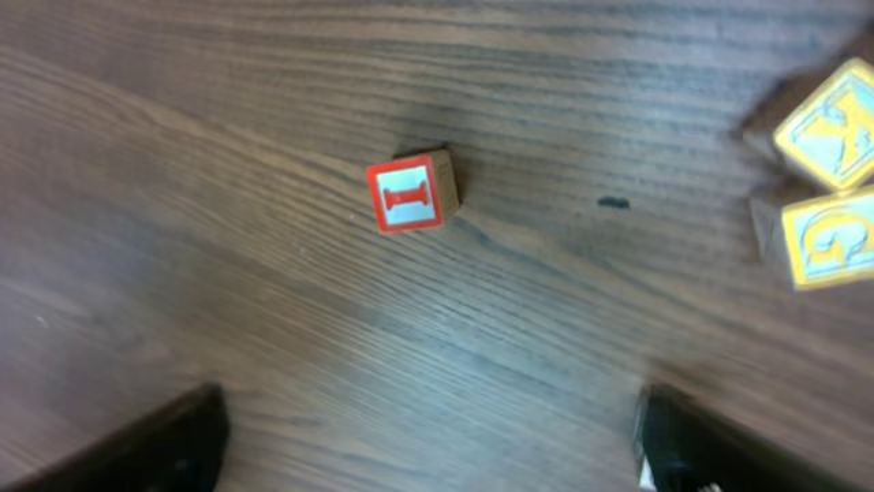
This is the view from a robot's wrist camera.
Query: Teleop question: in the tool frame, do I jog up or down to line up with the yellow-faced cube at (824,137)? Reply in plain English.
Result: It's up in the gripper's frame.
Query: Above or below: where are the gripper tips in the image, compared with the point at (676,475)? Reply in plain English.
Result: In the image, the gripper tips are above the point at (676,475).
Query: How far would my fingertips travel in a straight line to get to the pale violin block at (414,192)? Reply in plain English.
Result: Something like 10.6 cm.
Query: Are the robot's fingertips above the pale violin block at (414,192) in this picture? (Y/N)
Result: N.
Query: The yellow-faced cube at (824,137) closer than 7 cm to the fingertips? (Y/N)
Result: N
